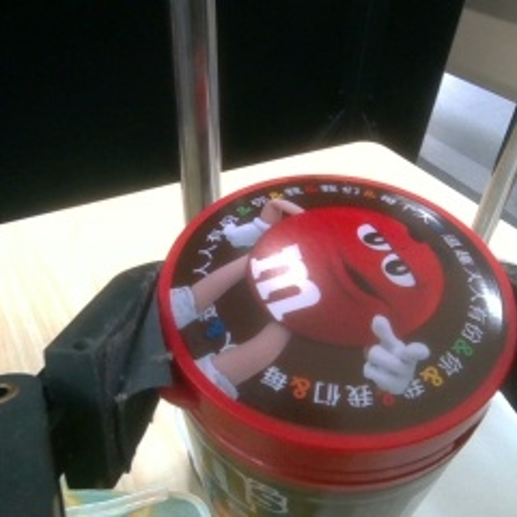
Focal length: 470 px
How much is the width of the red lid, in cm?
5.8 cm.
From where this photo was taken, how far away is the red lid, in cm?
8.0 cm.
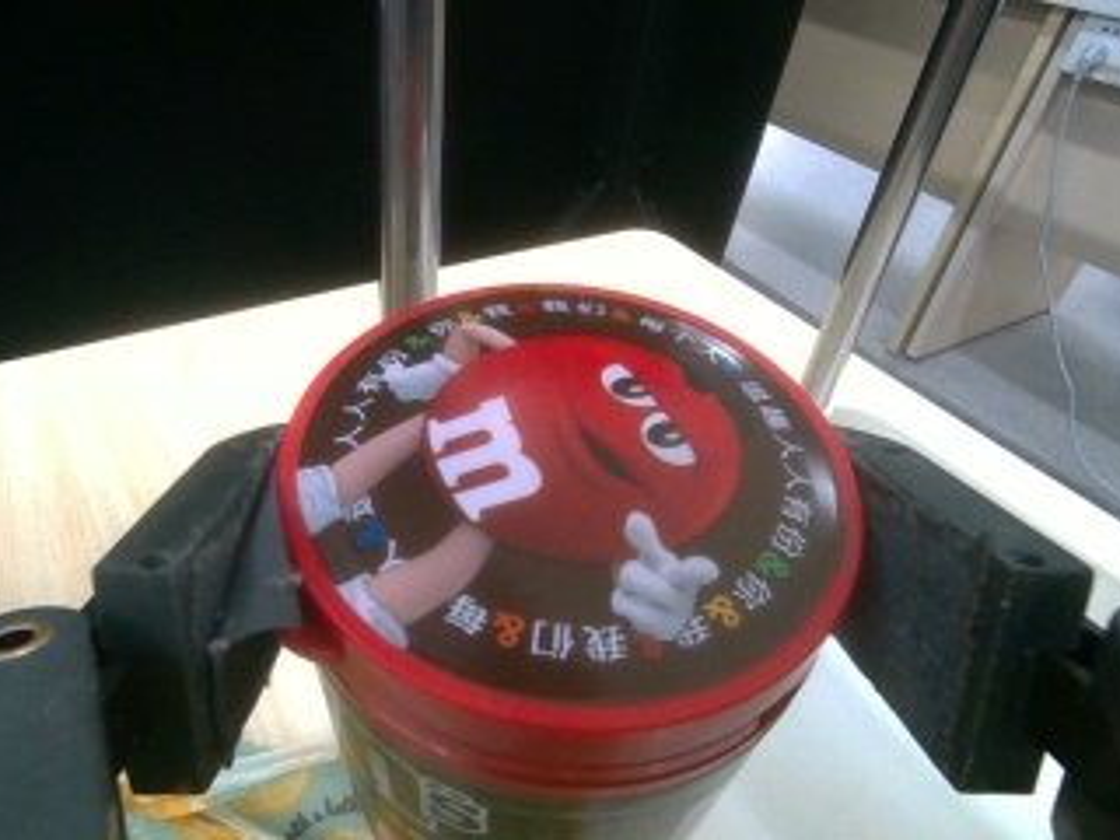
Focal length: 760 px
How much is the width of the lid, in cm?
5.9 cm.
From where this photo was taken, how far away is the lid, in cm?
7.9 cm.
